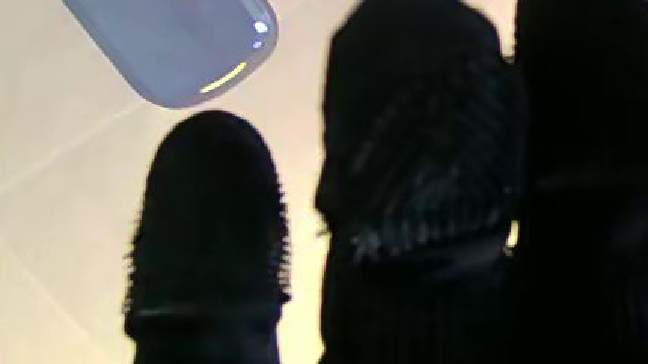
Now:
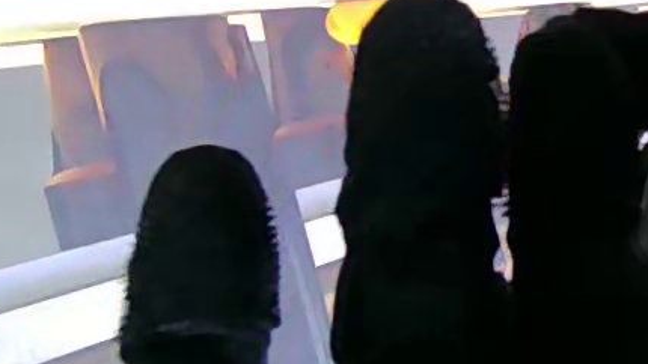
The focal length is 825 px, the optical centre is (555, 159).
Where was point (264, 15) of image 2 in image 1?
out of view
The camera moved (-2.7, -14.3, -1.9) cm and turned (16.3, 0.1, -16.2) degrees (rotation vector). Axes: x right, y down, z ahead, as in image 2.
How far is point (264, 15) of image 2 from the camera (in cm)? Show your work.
Same point in image 1: out of view, so can't triangulate
Depth ≈ 46.6 cm
